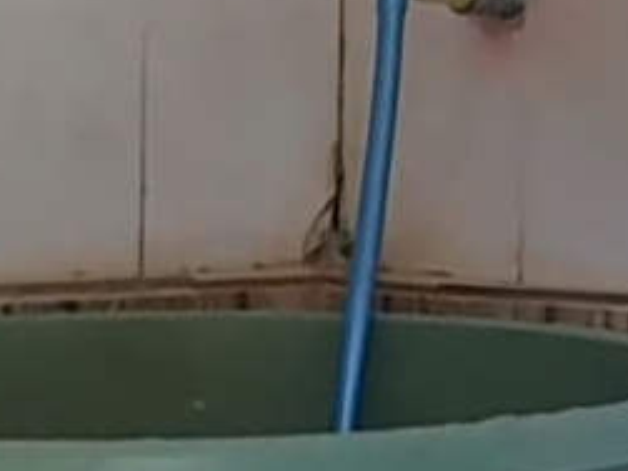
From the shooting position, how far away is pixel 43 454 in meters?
0.409

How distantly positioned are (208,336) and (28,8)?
262 mm

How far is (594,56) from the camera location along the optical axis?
3.329 ft

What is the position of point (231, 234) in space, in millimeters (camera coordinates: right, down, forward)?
(-62, -1, 1072)

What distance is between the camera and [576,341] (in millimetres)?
783

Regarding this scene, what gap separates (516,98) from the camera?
42.41 inches

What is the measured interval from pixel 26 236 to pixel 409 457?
1.924 ft

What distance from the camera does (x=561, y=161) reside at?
1085 millimetres

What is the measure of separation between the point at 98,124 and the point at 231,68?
12.0 cm

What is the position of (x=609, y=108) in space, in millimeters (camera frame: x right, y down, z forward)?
(219, -93, 1028)

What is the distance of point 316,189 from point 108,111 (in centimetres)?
19.6

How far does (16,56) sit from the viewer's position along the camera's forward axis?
0.954m

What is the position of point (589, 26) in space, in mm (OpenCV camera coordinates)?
(198, -150, 996)

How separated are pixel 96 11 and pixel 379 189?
268 mm

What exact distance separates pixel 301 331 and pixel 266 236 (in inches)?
8.67

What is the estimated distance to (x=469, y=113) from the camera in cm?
110.4

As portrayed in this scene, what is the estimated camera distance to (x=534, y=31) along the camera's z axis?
1024 millimetres

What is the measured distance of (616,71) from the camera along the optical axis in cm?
100.8
